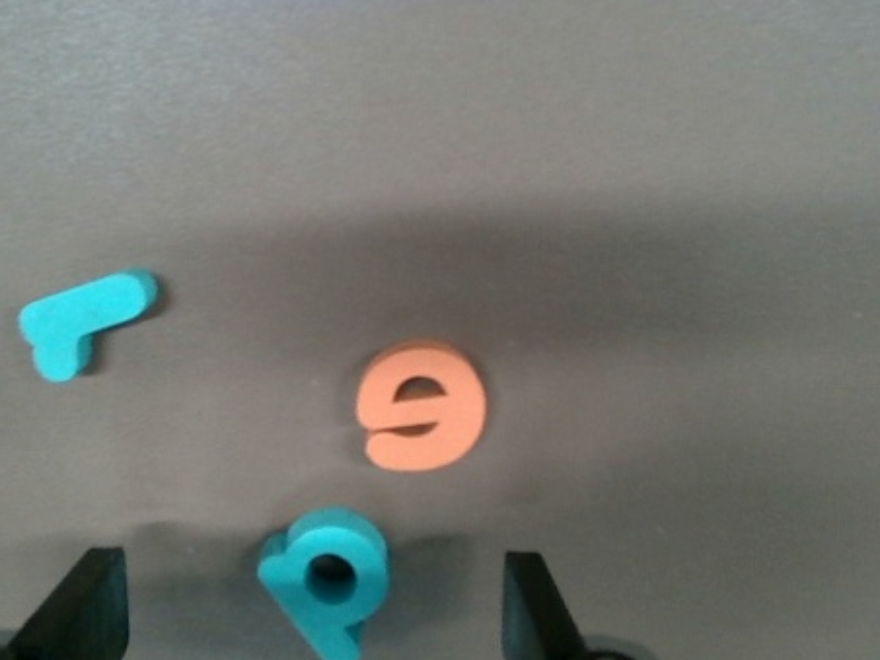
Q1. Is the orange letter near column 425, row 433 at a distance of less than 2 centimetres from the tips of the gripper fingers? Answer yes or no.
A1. no

